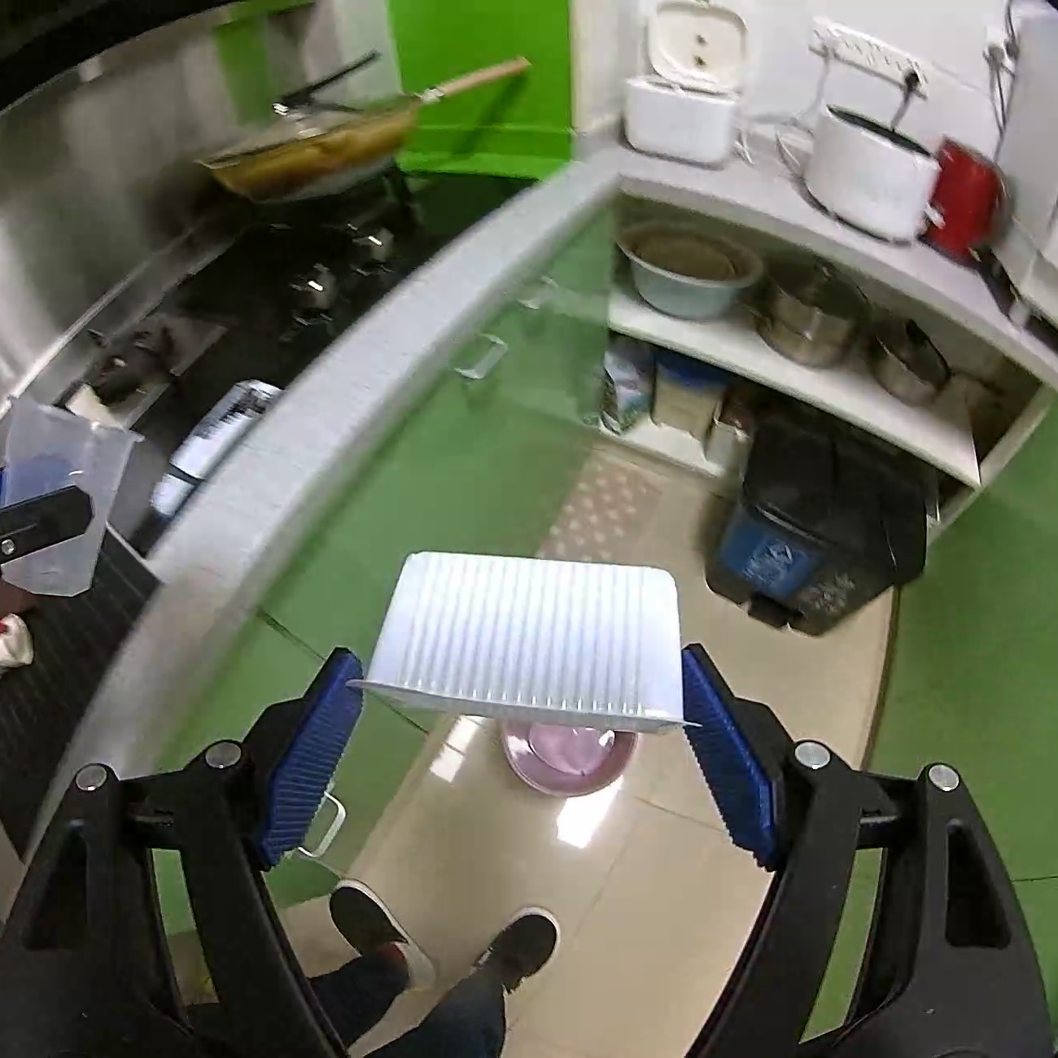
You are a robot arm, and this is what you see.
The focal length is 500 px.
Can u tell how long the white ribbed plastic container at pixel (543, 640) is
Approx. 2.7 inches.

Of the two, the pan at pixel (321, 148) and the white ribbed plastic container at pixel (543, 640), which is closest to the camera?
The white ribbed plastic container.

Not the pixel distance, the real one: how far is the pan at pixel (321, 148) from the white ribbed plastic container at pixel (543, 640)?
Approx. 24.4 inches.

